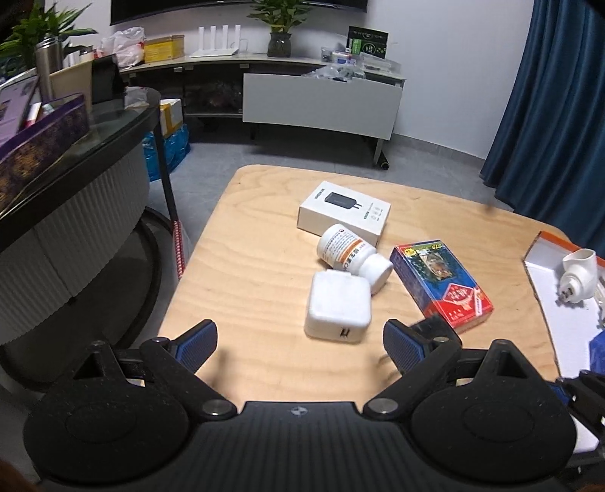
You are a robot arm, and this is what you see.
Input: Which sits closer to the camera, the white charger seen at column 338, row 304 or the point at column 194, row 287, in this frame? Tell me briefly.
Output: The white charger seen at column 338, row 304, I think.
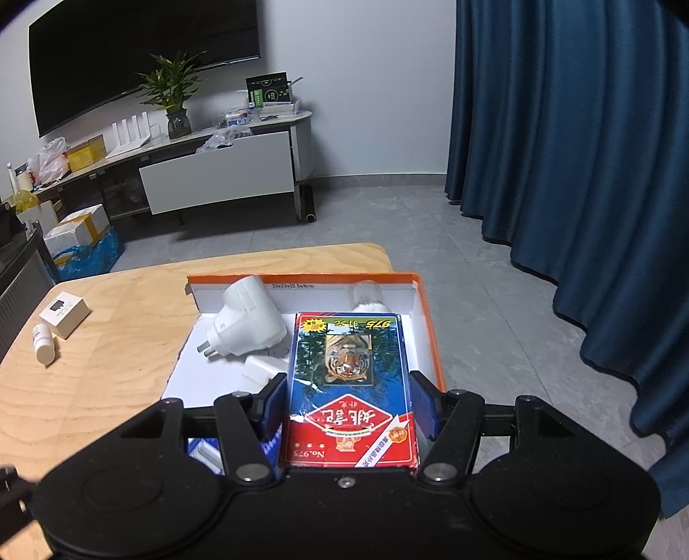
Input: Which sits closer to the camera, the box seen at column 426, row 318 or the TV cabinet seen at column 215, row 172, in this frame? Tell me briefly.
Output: The box, I think.
